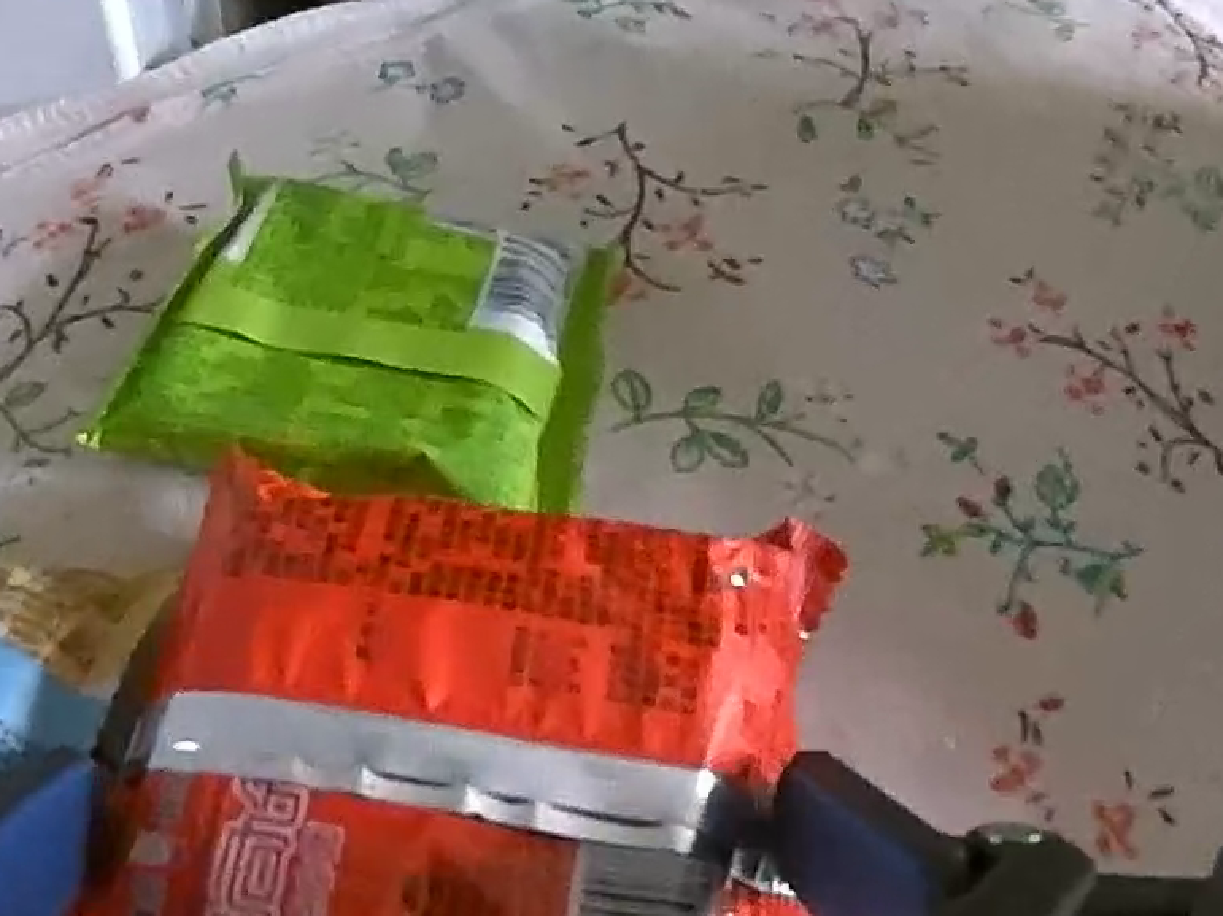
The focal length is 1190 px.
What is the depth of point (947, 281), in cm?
22.3
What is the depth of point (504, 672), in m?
0.145
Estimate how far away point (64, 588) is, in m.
0.168
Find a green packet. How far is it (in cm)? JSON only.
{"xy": [359, 342], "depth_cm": 19.9}
